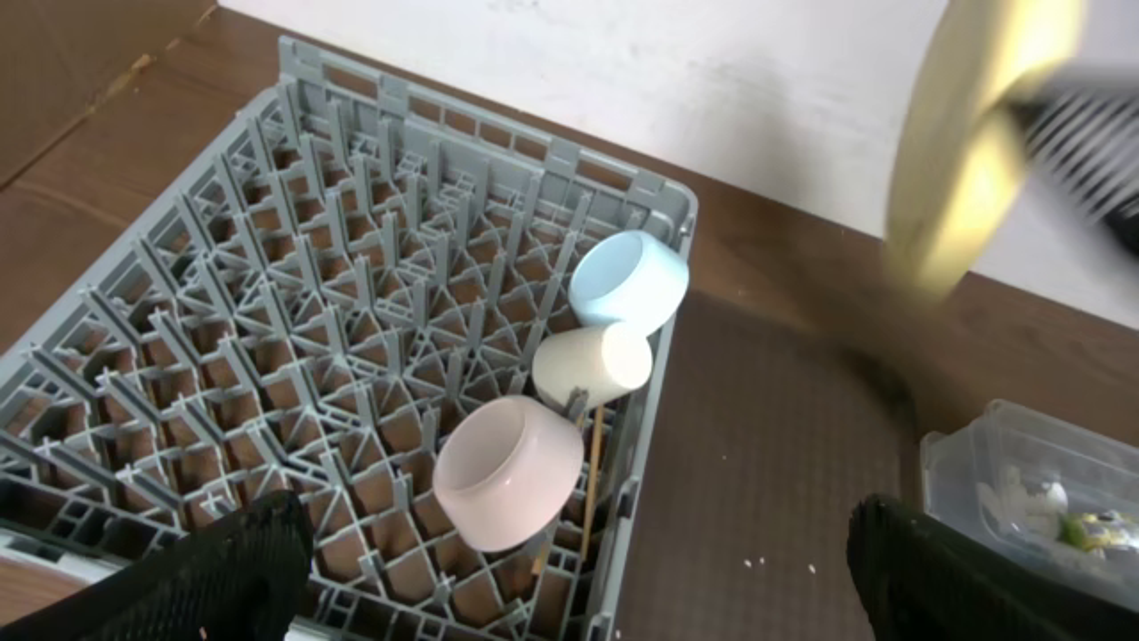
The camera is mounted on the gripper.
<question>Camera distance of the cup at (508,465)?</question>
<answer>395 mm</answer>
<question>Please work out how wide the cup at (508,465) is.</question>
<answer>108 mm</answer>
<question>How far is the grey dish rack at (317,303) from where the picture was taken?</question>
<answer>548 mm</answer>
